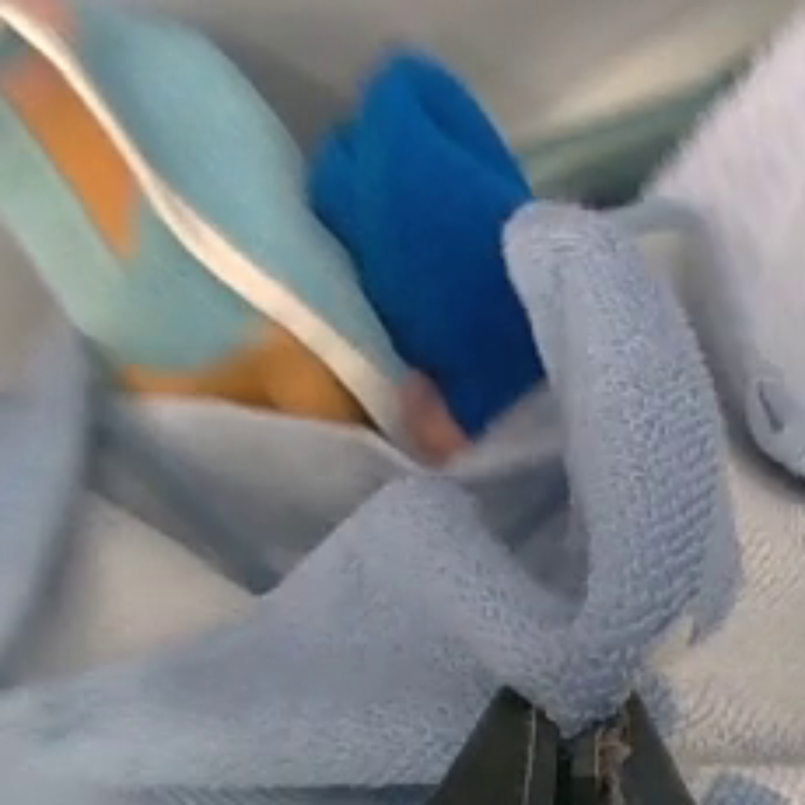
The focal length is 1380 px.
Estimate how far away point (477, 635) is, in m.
0.144
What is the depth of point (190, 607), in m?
0.232
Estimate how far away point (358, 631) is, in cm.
16.4
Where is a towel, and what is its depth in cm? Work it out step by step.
Pixel: (421, 183)
Edges: (362, 94), (533, 384)
Size in the image = √((533 - 362)² + (384 - 94)²) = 337 px
Physical size ≈ 6.7 cm
Depth = focal length · physical size / size in the image = 1380 · 6.7 / 337 = 27.4 cm
